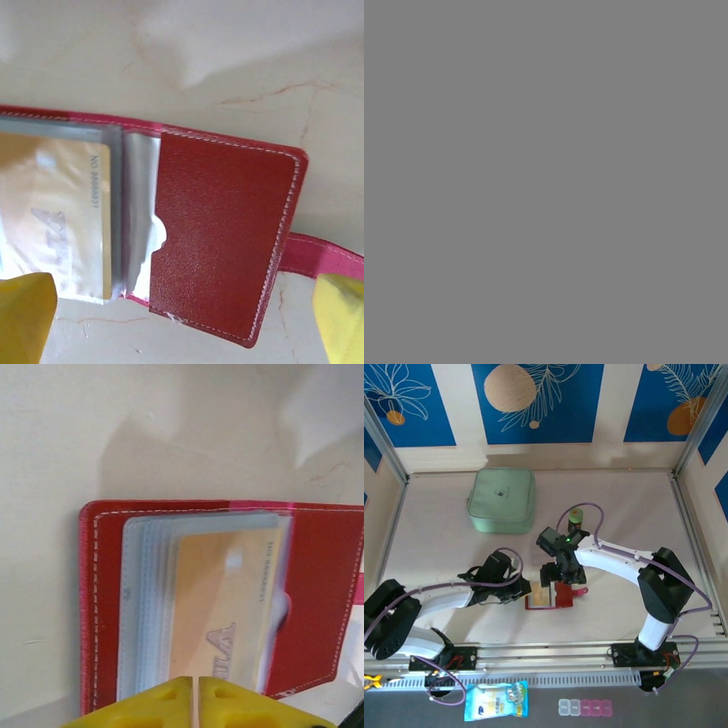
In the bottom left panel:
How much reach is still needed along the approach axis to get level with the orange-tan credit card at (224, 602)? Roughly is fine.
Approximately 3 centimeters.
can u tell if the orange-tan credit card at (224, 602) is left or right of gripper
Going by the photo, right.
